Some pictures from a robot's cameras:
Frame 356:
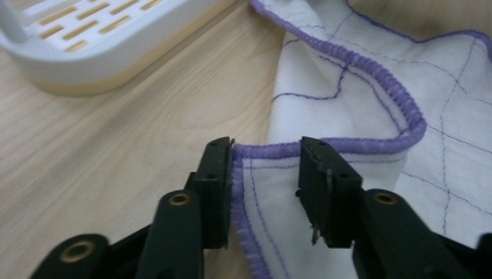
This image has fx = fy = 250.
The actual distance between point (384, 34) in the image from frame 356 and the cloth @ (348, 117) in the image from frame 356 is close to twelve centimetres.
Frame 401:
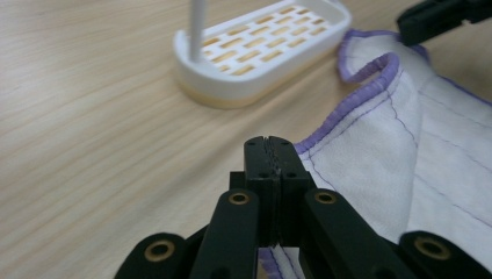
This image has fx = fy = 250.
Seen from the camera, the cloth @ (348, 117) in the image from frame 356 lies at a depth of thirteen centimetres.
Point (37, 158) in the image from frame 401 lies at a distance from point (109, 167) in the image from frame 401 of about three centimetres.
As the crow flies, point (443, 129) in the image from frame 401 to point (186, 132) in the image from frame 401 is nineteen centimetres.
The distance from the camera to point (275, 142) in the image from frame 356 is eleven centimetres.
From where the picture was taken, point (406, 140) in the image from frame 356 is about ten centimetres away.
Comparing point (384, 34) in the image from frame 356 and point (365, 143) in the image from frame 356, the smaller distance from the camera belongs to point (365, 143) in the image from frame 356.
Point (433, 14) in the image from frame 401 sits nineteen centimetres from the camera.
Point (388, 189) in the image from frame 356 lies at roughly eleven centimetres from the camera.
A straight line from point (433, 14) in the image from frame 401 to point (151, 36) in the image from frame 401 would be twenty-two centimetres long.
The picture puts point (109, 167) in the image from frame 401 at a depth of thirteen centimetres.
